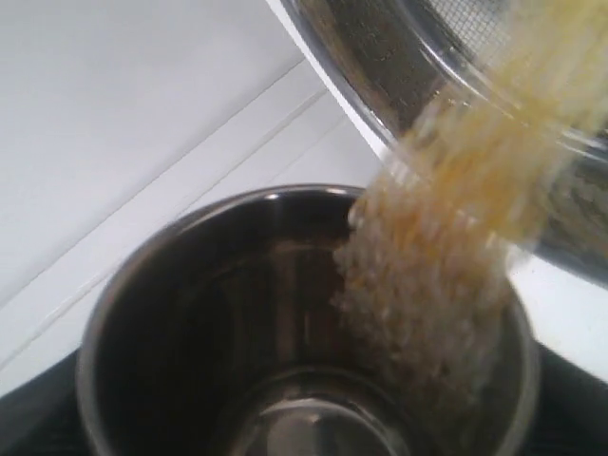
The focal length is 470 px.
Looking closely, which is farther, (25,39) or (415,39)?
(25,39)

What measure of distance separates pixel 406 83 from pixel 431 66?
12 millimetres

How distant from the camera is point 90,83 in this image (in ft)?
2.263

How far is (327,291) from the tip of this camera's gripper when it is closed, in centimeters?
1.5

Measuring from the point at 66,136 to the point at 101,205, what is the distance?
0.363 ft

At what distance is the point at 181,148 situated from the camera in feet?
2.413

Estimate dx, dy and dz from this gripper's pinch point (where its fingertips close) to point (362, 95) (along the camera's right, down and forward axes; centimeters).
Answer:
(2.2, -7.5, 6.2)

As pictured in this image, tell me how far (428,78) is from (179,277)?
0.133 metres

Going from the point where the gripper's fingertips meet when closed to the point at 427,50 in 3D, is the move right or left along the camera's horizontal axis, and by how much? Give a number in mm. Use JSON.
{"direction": "right", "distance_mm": 47}

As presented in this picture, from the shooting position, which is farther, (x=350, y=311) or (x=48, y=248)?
(x=48, y=248)

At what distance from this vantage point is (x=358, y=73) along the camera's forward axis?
182 millimetres

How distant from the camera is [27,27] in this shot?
2.163 ft

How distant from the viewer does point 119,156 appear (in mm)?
708

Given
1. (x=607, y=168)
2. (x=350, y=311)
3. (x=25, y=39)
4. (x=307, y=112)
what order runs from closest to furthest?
(x=350, y=311)
(x=607, y=168)
(x=25, y=39)
(x=307, y=112)

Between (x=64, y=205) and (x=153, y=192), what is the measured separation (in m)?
0.125

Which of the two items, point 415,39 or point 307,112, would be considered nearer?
point 415,39

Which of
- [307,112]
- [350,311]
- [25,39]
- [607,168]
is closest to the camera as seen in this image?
[350,311]

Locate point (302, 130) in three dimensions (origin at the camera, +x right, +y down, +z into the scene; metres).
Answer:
(0.000, -0.130, 0.794)

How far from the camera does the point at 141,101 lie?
71.3 cm

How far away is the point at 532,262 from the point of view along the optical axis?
0.274 m

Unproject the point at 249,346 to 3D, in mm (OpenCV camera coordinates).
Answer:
(-13, 35, 118)

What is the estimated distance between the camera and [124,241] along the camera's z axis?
2.352ft

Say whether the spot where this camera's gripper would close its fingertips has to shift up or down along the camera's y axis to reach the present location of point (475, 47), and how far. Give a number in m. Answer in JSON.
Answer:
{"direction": "up", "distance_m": 0.092}

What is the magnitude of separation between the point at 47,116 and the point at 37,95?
0.101 feet

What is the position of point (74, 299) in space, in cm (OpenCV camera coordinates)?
(-33.8, 13.7, 69.9)

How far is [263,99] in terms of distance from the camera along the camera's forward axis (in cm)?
77.2
